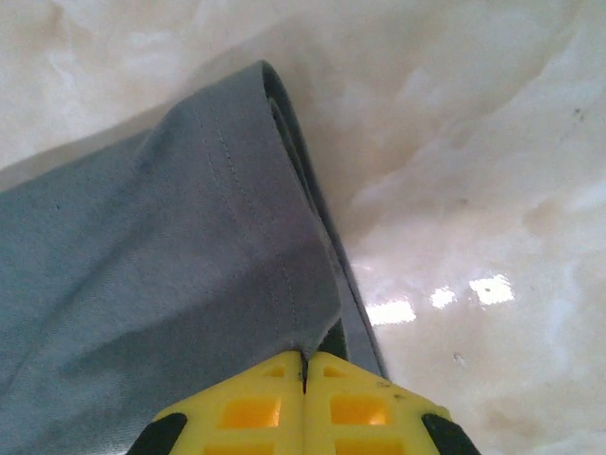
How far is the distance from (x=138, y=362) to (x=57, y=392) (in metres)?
0.04

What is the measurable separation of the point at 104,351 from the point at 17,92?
0.10 meters

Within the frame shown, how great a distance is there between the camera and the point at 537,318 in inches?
5.02

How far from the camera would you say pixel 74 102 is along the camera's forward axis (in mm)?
126

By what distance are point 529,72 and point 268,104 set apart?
0.07m

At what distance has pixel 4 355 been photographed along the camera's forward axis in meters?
0.15

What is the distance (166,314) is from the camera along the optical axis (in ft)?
0.44

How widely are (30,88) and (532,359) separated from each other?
0.652ft

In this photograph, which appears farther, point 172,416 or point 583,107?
point 583,107

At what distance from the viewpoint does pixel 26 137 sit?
0.433 feet

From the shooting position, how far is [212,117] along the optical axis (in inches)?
4.43

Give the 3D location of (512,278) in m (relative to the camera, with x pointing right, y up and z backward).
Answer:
(0.070, -0.017, -0.125)

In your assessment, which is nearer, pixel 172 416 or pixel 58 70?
pixel 172 416

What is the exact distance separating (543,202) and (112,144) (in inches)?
5.63

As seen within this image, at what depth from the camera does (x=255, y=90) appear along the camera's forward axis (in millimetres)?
109

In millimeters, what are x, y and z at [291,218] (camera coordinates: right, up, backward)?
(-3, 3, -114)

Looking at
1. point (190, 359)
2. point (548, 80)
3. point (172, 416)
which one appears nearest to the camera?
point (172, 416)

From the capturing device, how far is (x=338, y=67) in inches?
4.41

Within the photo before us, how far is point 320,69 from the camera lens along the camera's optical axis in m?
0.11

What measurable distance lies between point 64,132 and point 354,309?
0.12m

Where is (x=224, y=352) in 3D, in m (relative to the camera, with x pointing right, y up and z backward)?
(-0.028, -0.045, -0.134)

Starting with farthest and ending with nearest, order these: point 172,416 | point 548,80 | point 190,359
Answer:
point 190,359
point 548,80
point 172,416
